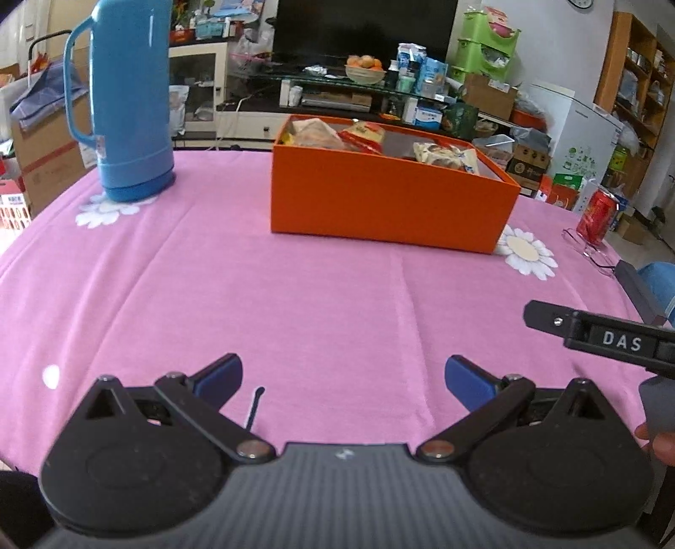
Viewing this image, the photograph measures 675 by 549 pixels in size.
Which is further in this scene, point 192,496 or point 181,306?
point 181,306

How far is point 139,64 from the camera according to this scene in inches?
10.69

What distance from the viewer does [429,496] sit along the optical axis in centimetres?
4.5

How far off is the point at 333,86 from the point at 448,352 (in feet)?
5.362

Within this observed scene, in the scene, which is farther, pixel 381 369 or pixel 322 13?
pixel 322 13

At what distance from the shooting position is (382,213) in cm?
33.0

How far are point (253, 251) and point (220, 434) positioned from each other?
0.828 ft

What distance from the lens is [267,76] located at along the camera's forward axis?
4.497 feet

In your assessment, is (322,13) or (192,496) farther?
(322,13)

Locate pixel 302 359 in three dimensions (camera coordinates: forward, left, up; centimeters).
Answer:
(21.4, 3.1, -5.5)

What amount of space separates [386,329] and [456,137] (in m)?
1.560

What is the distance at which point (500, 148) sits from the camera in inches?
58.82

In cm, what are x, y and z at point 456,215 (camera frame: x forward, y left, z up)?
(33.3, -12.2, 7.2)

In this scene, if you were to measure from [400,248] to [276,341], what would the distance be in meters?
0.179

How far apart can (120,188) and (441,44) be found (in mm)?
1814

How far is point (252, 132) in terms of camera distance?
1.458 metres

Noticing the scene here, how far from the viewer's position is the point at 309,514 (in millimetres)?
41

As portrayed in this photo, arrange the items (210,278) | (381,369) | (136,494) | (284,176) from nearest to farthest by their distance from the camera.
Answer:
(136,494), (381,369), (210,278), (284,176)

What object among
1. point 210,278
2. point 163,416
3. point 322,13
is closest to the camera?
point 163,416

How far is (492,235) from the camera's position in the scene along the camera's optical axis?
35.4 centimetres

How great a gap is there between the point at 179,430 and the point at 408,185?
301 mm

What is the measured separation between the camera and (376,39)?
1.391 meters

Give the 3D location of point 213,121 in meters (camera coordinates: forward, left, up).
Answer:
(1.469, 0.742, 0.876)
